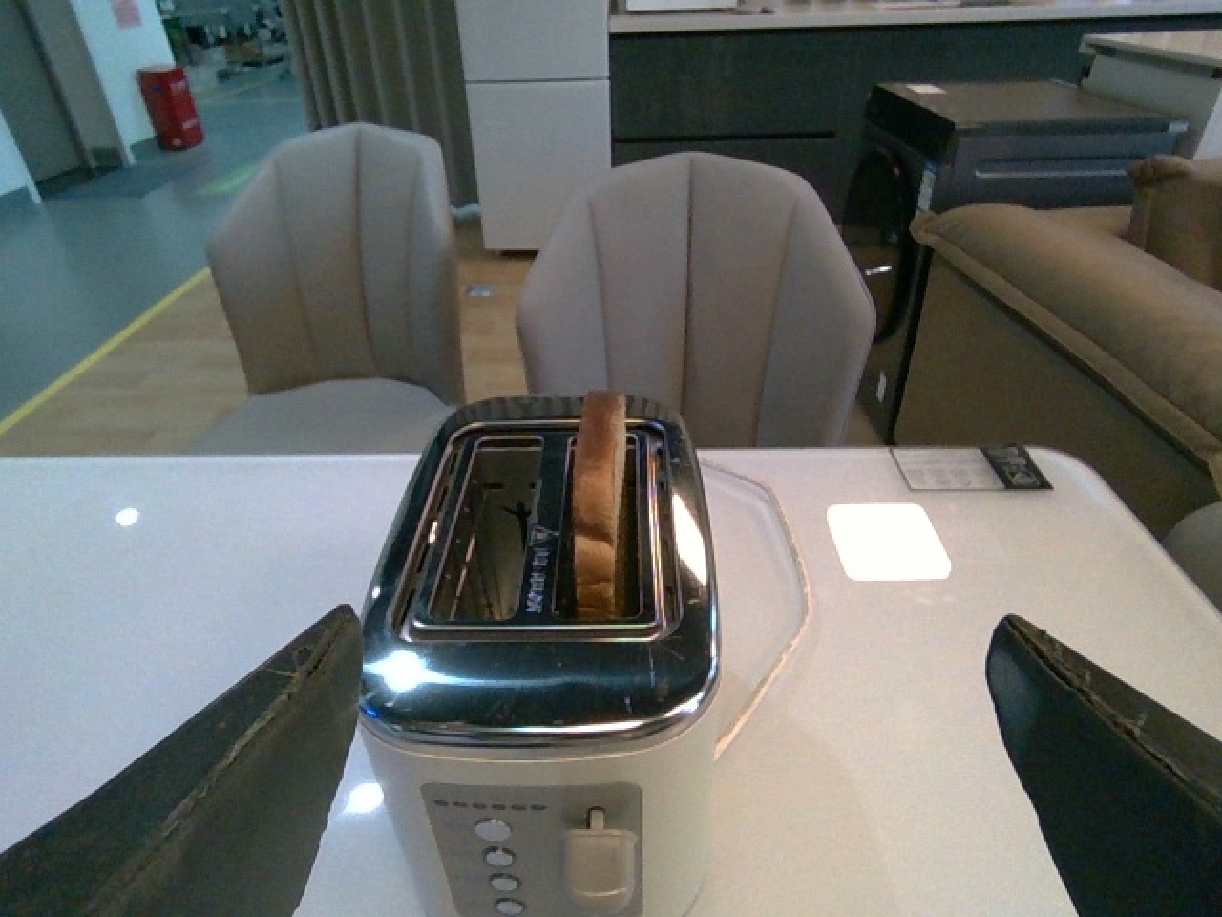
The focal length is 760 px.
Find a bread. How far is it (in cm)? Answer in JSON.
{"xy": [604, 497], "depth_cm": 33.0}
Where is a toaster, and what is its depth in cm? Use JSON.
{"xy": [547, 763], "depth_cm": 27.4}
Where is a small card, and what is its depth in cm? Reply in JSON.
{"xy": [974, 467], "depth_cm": 72.8}
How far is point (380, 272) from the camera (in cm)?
140.4
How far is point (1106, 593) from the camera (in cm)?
59.8
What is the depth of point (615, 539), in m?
0.338
